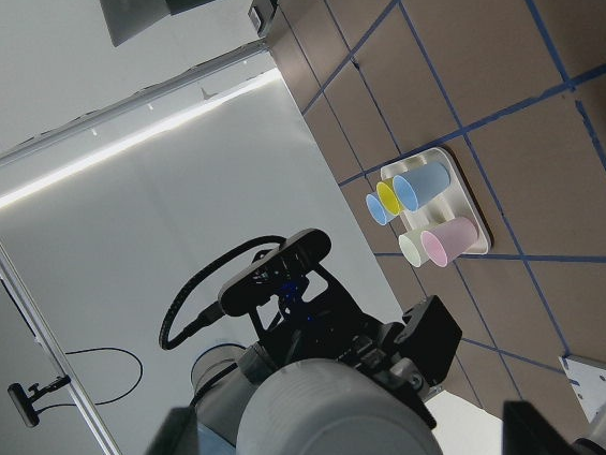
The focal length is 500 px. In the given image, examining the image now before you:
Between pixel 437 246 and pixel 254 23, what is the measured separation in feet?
3.00

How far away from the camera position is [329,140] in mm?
1387

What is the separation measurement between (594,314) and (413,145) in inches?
17.35

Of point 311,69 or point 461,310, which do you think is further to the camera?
point 311,69

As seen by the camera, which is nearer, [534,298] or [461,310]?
[534,298]

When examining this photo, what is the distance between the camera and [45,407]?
4.439 feet

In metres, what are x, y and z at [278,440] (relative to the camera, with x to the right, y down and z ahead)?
(-0.009, 0.082, 0.190)

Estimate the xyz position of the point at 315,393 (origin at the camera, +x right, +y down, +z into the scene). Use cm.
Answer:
(0.5, 6.9, 20.7)

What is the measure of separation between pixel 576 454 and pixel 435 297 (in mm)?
166

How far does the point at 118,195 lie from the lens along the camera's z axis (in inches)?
87.60

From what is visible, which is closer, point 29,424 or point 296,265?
point 296,265

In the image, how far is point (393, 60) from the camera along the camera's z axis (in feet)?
2.96

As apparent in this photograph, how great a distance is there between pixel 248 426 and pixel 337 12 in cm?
93.6

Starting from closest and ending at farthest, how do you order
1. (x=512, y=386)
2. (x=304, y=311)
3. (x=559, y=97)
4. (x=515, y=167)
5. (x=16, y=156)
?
(x=304, y=311), (x=559, y=97), (x=515, y=167), (x=512, y=386), (x=16, y=156)

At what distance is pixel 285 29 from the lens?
1.28 m

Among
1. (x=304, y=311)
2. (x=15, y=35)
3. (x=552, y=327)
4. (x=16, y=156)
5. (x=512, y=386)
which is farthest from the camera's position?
(x=15, y=35)

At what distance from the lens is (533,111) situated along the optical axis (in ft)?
2.15

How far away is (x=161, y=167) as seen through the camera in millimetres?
2255

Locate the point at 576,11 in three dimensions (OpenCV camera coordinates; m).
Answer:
(0.293, -0.232, 0.531)

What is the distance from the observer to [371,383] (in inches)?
8.31

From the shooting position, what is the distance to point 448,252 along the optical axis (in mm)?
896

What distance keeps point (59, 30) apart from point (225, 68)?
1.24m

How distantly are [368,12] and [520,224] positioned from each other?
457mm
